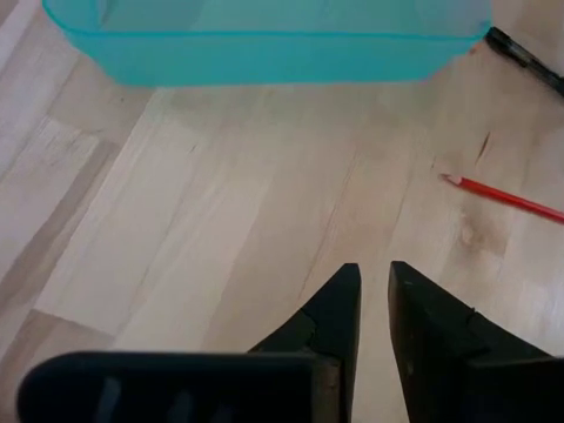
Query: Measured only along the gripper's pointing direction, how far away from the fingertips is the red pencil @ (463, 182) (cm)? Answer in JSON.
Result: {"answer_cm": 19.9}
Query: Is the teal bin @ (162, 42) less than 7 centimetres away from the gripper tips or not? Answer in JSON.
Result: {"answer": false}
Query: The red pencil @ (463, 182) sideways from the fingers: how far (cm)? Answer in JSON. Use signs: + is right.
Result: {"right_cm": 9.0}
